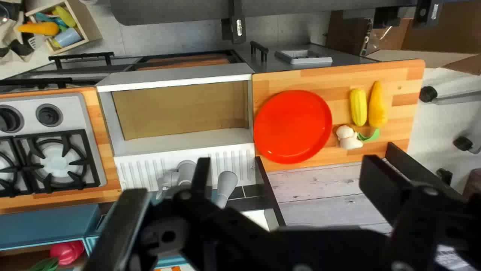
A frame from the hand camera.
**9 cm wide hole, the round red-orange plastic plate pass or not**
No.

